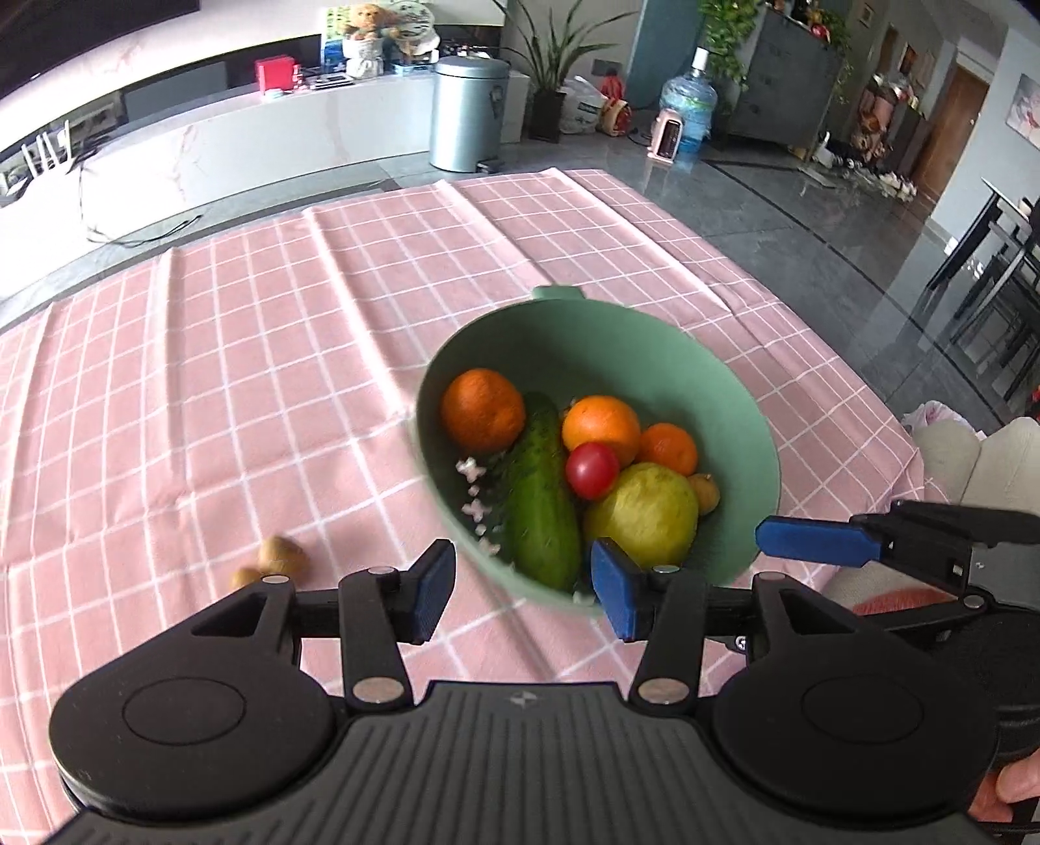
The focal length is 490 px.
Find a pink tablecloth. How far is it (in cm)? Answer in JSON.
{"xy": [260, 364], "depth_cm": 33.1}
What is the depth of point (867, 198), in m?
2.694
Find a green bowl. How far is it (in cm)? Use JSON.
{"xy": [657, 351], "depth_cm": 30.4}
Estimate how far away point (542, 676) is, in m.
0.231
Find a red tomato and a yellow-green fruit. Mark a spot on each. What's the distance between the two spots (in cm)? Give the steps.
Red tomato: at (590, 470), depth ~ 23.7 cm
Yellow-green fruit: at (644, 514), depth ~ 23.3 cm
Offset across the image ~ 3.5 cm
Depth offset = 23.7 - 23.3 = 0.4 cm
Straight-line distance = sqrt(offset across the image**2 + depth offset**2) = sqrt(3.5**2 + 0.4**2) = 3.5 cm
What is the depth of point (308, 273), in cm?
40.4
